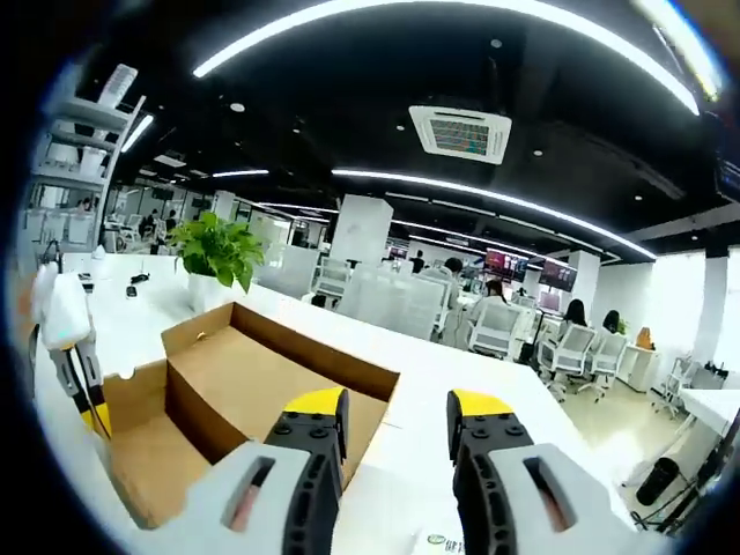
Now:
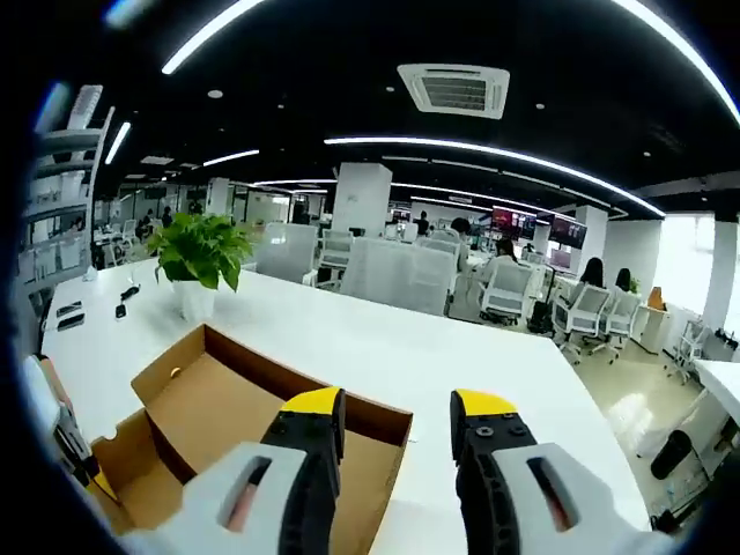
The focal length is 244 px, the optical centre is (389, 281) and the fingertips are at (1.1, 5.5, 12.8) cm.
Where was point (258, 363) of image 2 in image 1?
[283, 334]
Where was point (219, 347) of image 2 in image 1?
[245, 321]
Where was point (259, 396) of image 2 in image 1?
[279, 364]
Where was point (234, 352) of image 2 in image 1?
[260, 325]
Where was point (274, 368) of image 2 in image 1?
[297, 338]
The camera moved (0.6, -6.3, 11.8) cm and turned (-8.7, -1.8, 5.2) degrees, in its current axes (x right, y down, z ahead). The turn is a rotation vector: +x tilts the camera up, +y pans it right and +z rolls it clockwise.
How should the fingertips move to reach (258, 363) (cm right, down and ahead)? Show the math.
Same point in image 1: (283, 334)
Lens distortion: too large to triangulate
Depth by eye ≈ 23.5 cm
Right of the camera ≈ -14.8 cm
Down from the camera ≈ 9.3 cm
From the fingertips = (right, down, depth) - fingertips = (-14.8, 9.3, 23.5) - (1.1, 5.5, 12.8) = (-15.9, 3.8, 10.7) cm
Between the fingers? no
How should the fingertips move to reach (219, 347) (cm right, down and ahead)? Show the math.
Same point in image 1: (245, 321)
Lens distortion: too large to triangulate
Depth by eye ≈ 25.2 cm
Right of the camera ≈ -22.2 cm
Down from the camera ≈ 8.6 cm
From the fingertips = (right, down, depth) - fingertips = (-22.2, 8.6, 25.2) - (1.1, 5.5, 12.8) = (-23.3, 3.1, 12.4) cm
Between the fingers? no
